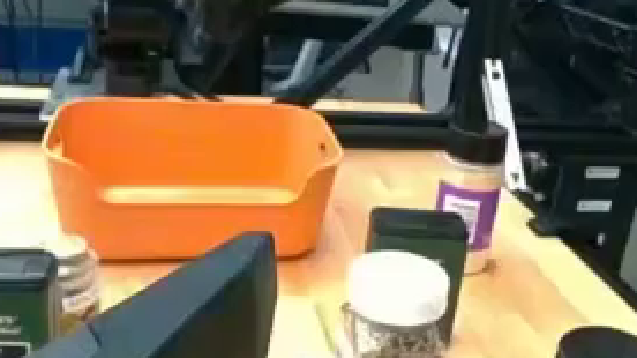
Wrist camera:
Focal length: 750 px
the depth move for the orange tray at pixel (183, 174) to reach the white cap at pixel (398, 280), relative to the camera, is closer
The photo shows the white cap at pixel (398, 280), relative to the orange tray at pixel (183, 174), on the right.
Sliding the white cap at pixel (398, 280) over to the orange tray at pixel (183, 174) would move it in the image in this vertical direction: up.
